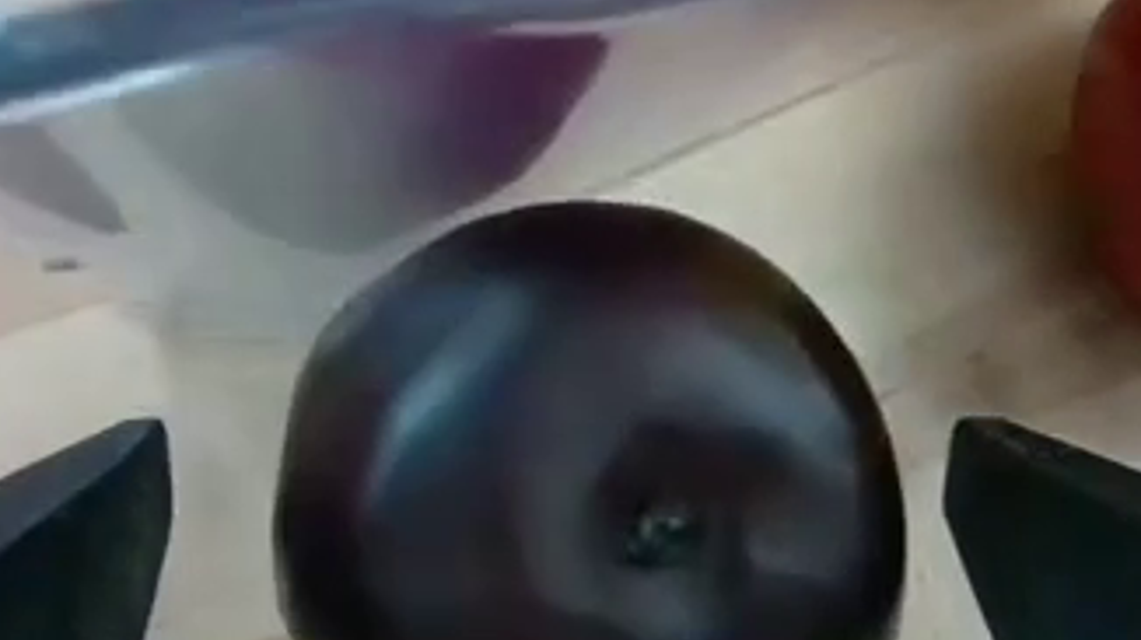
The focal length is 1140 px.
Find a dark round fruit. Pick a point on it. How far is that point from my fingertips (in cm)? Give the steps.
Where the fingertips would meet: at (569, 461), depth ≈ 11.0 cm
Dark round fruit: at (589, 515), depth ≈ 8.6 cm
Forward = object depth − fingertip depth = 8.6 − 11.0 = -2.4 cm
Right of the fingertips ≈ -0.1 cm
Down from the fingertips ≈ 0.0 cm
Total distance = √(forward² + right² + down²) = √((-2.4)² + (-0.1)² + 0.0²) = 2.4 cm
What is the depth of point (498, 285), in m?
0.092
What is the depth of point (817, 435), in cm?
9.1
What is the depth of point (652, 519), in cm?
8.7
